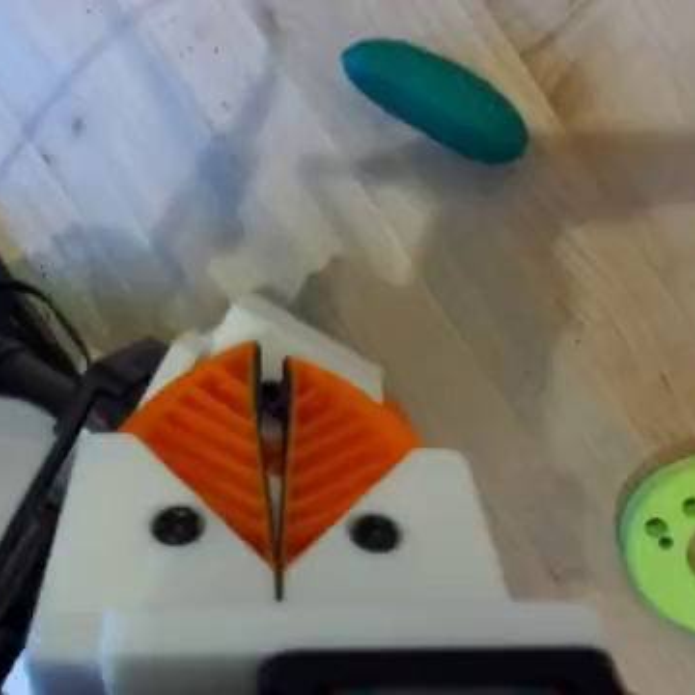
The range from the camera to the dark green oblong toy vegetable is 30.9 cm.
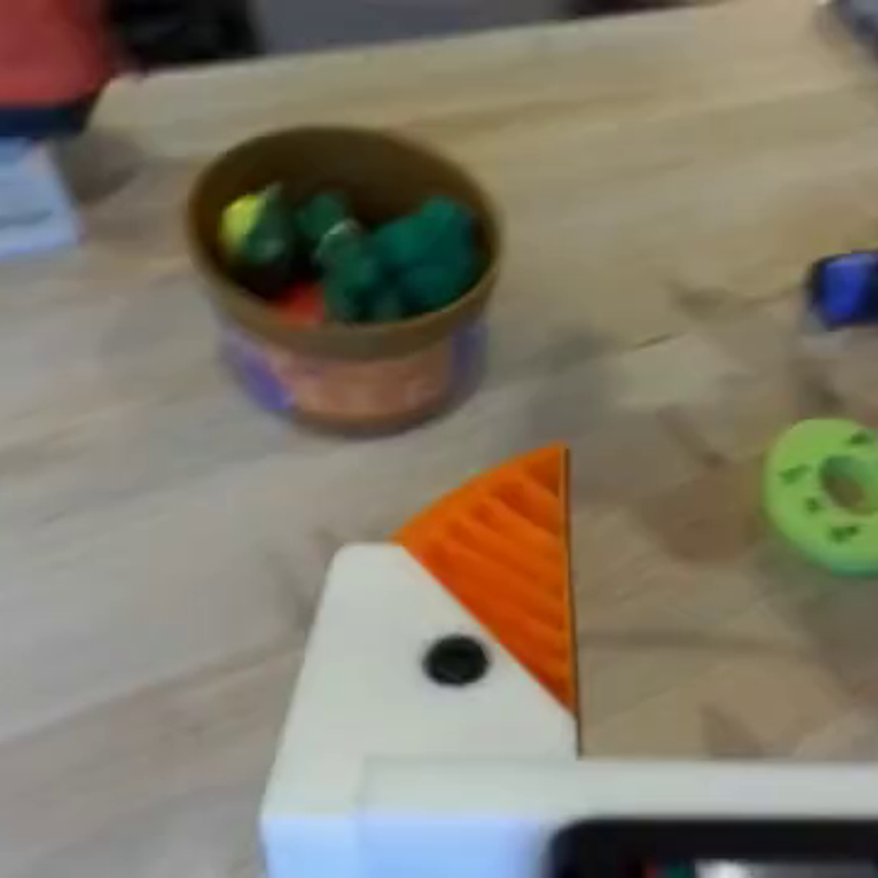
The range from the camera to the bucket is 39.3 cm.
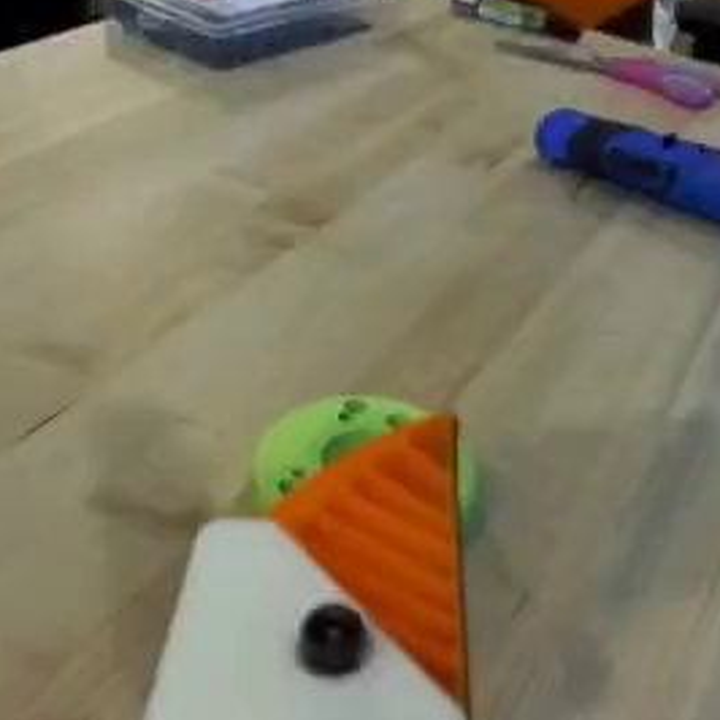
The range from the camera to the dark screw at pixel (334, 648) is 15.2 cm.
